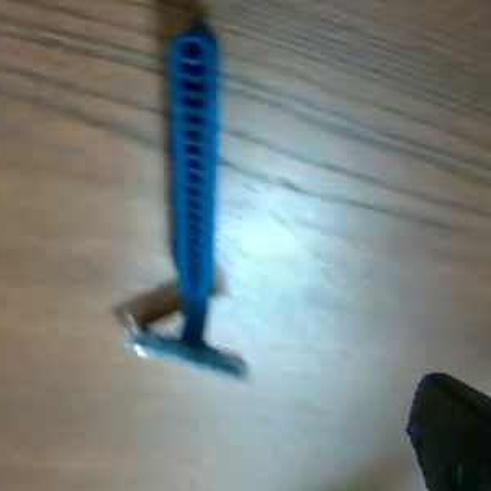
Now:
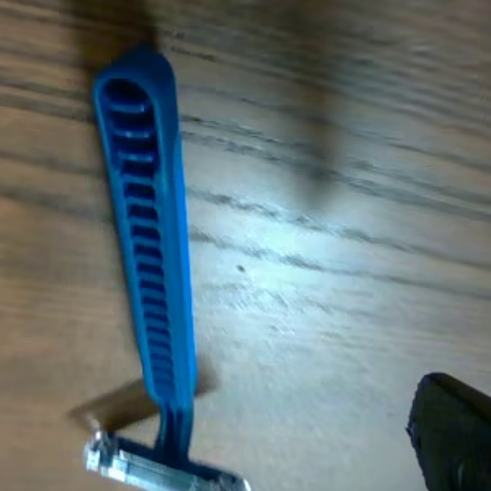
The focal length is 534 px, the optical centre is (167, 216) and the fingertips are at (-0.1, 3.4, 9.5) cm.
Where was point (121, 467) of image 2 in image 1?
[155, 346]
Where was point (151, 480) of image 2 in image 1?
[177, 355]
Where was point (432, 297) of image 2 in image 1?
[385, 220]
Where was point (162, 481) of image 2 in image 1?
[186, 356]
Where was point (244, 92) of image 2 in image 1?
[262, 58]
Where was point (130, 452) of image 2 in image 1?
[160, 337]
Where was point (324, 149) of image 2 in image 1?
[309, 100]
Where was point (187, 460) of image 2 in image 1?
[204, 345]
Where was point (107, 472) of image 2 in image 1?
[143, 350]
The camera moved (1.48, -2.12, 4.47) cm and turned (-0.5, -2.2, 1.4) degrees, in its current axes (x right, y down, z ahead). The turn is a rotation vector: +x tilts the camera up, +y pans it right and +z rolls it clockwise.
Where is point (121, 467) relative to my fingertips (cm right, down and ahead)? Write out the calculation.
Match in image 1: (155, 346)
Lens distortion: small
Corrected for the turn = (155, 346) rotated by (0.5, 2.2, -1.4) degrees = (179, 341)
Shift in y = 341 - 467 = -126 px
Pixels from centre = 341 - 216 = 125 px
Depth = (focal length * move down - pixels from centre * move ahead) / shift = (534 * (-2.12) - 125 * 4.47) / (-126) = (-1132.08 - 558.75) / (-126) = -1690.83 / (-126) = 13.4 cm
Right of the camera = (x - centre x) * depth / focal length = (121 - 167) * 13.4 / 534 = -1.2 cm
Down from the camera = (y - centre y) * depth / focal length = (467 - 216) * 13.4 / 534 = 6.3 cm
Offset = (right, down, depth) - fingertips = (-1.2, 6.3, 13.4) - (-0.1, 3.4, 9.5) = (-1.1, 2.9, 3.9) cm
If I closed now, would that point be between the fingertips? no
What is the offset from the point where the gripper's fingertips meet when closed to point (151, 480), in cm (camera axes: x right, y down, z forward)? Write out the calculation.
Match in image 1: (177, 355)
Lens distortion: small
Corrected for the turn = (177, 355) rotated by (0.5, 2.2, -1.4) degrees = (201, 350)
Shift in y = 350 - 480 = -130 px
Pixels from centre = 350 - 216 = 134 px
Depth = (focal length * move down - pixels from centre * move ahead) / shift = (534 * (-2.12) - 134 * 4.47) / (-130) = (-1132.08 - 598.98) / (-130) = -1731.06 / (-130) = 13.3 cm
Right of the camera = (x - centre x) * depth / focal length = (151 - 167) * 13.3 / 534 = -0.4 cm
Down from the camera = (y - centre y) * depth / focal length = (480 - 216) * 13.3 / 534 = 6.6 cm
Offset = (right, down, depth) - fingertips = (-0.4, 6.6, 13.3) - (-0.1, 3.4, 9.5) = (-0.3, 3.2, 3.8) cm
If I closed now, would that point be between the fingertips? no
